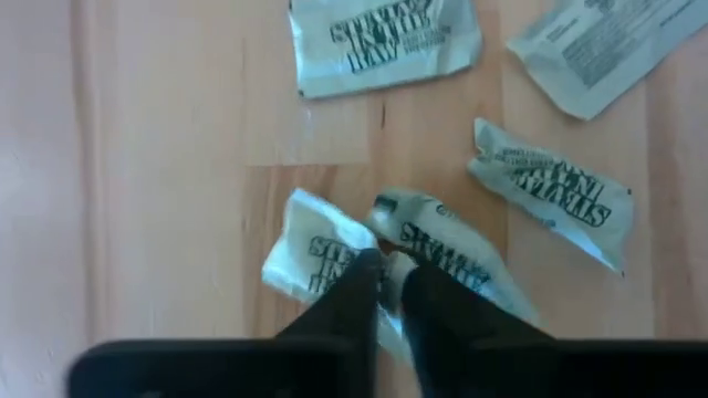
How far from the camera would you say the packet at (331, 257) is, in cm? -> Approx. 11.3 centimeters.
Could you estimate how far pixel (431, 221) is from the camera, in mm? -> Approx. 105 millimeters.
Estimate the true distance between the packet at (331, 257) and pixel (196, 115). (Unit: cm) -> Approx. 6.6 centimeters.
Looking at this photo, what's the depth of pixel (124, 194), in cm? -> Approx. 12.2 centimeters.
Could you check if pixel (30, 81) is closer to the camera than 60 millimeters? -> Nope.
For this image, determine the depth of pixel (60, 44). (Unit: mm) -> Approx. 124 millimeters.
